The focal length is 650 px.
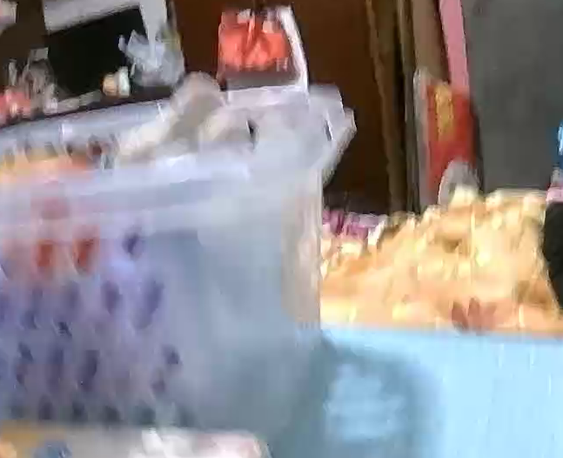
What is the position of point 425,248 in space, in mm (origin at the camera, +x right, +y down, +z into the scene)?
(257, 32, 1141)

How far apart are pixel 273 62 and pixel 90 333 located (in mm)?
2288

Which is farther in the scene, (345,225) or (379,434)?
(345,225)

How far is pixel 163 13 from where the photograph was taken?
3.113m

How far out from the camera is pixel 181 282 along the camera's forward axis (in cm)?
21.9

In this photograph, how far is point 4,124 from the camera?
3054mm

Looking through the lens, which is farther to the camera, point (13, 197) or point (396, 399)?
point (396, 399)

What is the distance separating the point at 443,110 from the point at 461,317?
5.839 feet

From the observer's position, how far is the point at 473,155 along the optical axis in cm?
256.9

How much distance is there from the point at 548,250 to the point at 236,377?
0.913 metres

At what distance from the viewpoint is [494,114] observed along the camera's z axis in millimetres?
2540

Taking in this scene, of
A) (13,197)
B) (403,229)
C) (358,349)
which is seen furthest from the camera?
(403,229)

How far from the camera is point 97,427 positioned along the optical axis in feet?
0.829

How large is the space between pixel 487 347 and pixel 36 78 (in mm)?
3200

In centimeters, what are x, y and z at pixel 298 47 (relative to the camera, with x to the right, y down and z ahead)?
(6.8, -69.4, 241.7)

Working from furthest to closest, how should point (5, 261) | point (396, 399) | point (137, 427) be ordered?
point (396, 399), point (137, 427), point (5, 261)

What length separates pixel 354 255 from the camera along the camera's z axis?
120.8cm

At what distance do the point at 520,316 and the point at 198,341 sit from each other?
29.11 inches

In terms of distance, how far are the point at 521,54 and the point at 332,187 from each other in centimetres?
95.0

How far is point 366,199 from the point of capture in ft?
8.340

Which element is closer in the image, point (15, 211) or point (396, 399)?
point (15, 211)

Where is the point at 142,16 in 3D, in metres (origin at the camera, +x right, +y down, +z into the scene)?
(-0.640, -1.011, 2.910)

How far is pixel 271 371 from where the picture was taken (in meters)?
0.251
